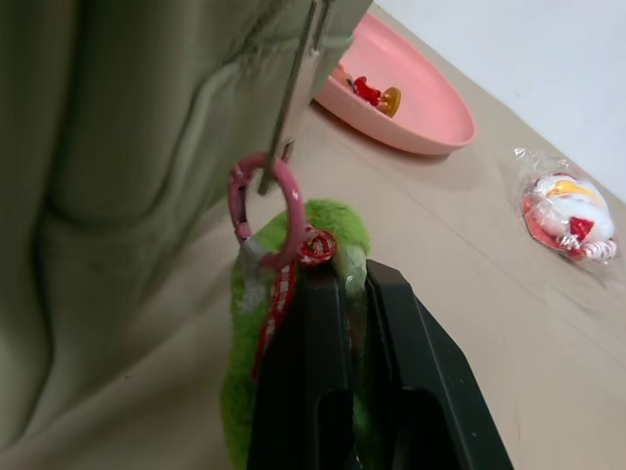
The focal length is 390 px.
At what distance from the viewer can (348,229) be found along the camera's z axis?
87mm

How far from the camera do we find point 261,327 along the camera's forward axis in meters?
0.076

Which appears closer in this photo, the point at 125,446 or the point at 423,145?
the point at 125,446

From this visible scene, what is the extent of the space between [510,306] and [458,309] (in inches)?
2.00

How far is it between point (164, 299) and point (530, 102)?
622 millimetres

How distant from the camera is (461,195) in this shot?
0.290 metres

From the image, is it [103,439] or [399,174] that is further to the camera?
[399,174]

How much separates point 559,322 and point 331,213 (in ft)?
0.749

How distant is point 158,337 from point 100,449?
0.097ft

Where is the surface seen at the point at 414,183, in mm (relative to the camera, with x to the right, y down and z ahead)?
(71, -35, 262)

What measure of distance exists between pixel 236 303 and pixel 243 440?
26 mm

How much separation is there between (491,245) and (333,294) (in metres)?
0.225

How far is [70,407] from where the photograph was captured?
92mm

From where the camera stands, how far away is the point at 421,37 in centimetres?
56.9

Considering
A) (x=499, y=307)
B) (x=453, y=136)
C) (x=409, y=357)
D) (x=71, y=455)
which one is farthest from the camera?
(x=453, y=136)

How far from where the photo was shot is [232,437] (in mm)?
71

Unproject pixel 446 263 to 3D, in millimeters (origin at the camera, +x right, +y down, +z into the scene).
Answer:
(79, 17, 221)

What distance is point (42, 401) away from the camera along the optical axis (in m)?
0.090

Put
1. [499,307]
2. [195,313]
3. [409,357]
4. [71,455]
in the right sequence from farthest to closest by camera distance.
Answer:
[499,307]
[195,313]
[71,455]
[409,357]

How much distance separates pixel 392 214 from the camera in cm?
22.5

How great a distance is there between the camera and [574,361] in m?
0.224

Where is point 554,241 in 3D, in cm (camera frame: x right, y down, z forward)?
(20.0, 0.5, 31.4)

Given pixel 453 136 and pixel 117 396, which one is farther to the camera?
pixel 453 136
